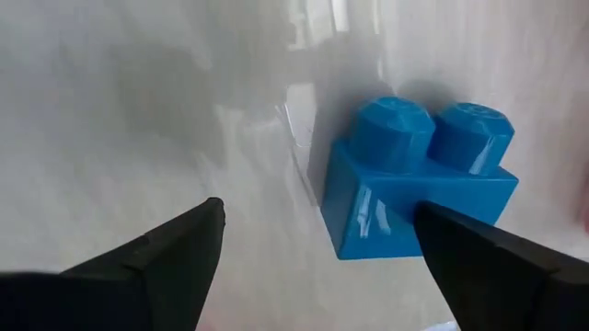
in gripper frame, up/down to the blue two-stud brick @ (414, 179)? In inches, please. up 0.5 in
Need the left-right offset of the blue two-stud brick @ (414, 179) wrt the fingertips. In inches, please. right 1.3 in
Depth reading at the blue two-stud brick @ (414, 179)? In inches, please. 4.2 in
